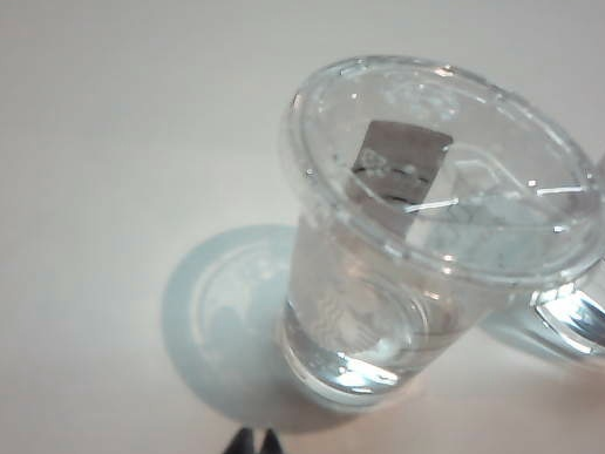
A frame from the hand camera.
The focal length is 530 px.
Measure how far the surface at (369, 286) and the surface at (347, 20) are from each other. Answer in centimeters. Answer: Estimated: 35.1 cm.
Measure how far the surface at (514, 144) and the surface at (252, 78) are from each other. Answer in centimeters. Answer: Estimated: 22.2 cm.
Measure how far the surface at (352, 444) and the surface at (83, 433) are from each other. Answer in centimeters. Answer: Estimated: 9.7 cm.
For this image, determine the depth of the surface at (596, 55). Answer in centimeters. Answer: The camera is 50.7 cm from the surface at (596, 55).
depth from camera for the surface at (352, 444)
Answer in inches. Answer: About 7.9 in.
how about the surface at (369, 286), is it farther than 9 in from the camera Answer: nope
